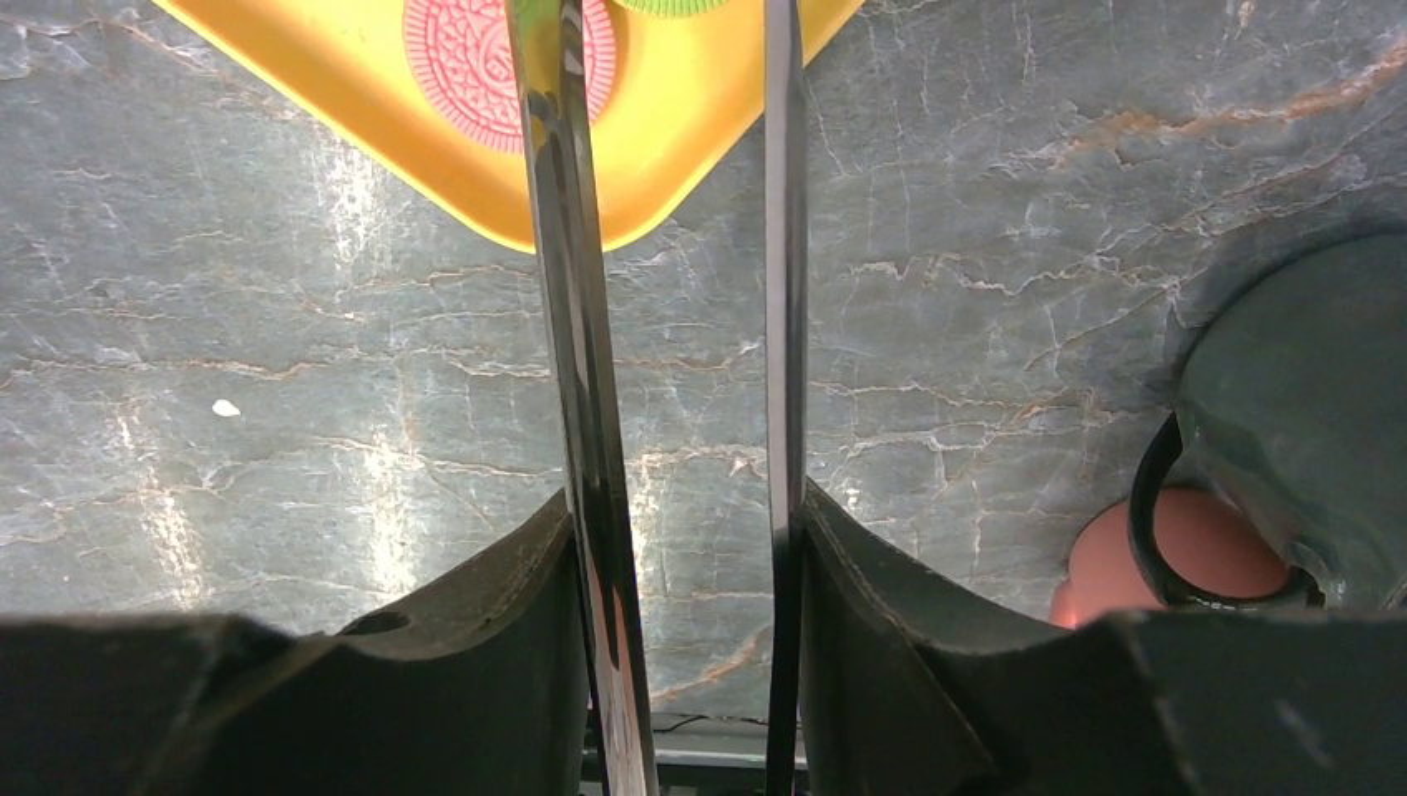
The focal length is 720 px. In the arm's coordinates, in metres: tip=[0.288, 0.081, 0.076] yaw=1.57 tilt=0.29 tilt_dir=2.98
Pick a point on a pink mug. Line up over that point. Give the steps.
Pink mug: pixel (1109, 556)
Where the gripper would land: (680, 330)
Offset right in the image ≈ 0.147 m
Offset up in the image ≈ -0.086 m
Image right, in the arm's axes = (cos(yaw), sin(yaw)) = (cos(1.57), sin(1.57)) = (0.001, 1.000)
Image up, in the arm's axes = (-sin(yaw), cos(yaw)) = (-1.000, 0.001)
Move = offset right · image right + offset up · image up = 0.147 · (0.001, 1.000) + (-0.086) · (-1.000, 0.001) = (0.086, 0.147) m
Target = tip + move = (0.288, 0.081) + (0.086, 0.147) = (0.374, 0.228) m
Length of the move = √(0.086² + 0.147²) = 0.170 m
Already lined up (within 0.02 m)? 0.170 ≥ 0.02, so no
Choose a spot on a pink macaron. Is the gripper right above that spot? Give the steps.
Pink macaron: pixel (483, 50)
Where the gripper would land: (680, 330)
Offset right in the image ≈ -0.040 m
Offset up in the image ≈ 0.076 m
Image right, in the arm's axes = (cos(yaw), sin(yaw)) = (cos(1.57), sin(1.57)) = (0.001, 1.000)
Image up, in the arm's axes = (-sin(yaw), cos(yaw)) = (-1.000, 0.001)
Move = offset right · image right + offset up · image up = -0.040 · (0.001, 1.000) + 0.076 · (-1.000, 0.001) = (-0.076, -0.040) m
Target = tip + move = (0.288, 0.081) + (-0.076, -0.040) = (0.212, 0.041) m
Length of the move = √((-0.076)² + (-0.040)²) = 0.086 m
Lined up (within 0.02 m)? 0.086 ≥ 0.02, so no
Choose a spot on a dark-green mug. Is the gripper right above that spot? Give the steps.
Dark-green mug: pixel (1311, 398)
Where the gripper would land: (680, 330)
Offset right in the image ≈ 0.156 m
Offset up in the image ≈ -0.001 m
Image right, in the arm's axes = (cos(yaw), sin(yaw)) = (cos(1.57), sin(1.57)) = (0.001, 1.000)
Image up, in the arm's axes = (-sin(yaw), cos(yaw)) = (-1.000, 0.001)
Move = offset right · image right + offset up · image up = 0.156 · (0.001, 1.000) + (-0.001) · (-1.000, 0.001) = (0.001, 0.156) m
Target = tip + move = (0.288, 0.081) + (0.001, 0.156) = (0.289, 0.237) m
Length of the move = √(0.001² + 0.156²) = 0.156 m
Lined up (within 0.02 m)? 0.156 ≥ 0.02, so no
